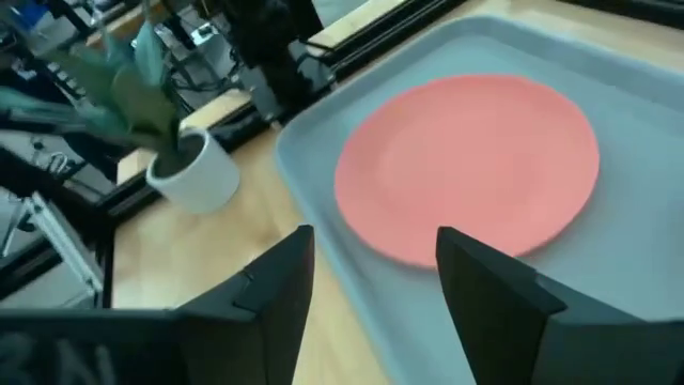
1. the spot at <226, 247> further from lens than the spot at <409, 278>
yes
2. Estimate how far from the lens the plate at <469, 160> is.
The plate at <469, 160> sits about 0.360 metres away.
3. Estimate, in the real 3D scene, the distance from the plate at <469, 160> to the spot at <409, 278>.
About 0.141 metres.
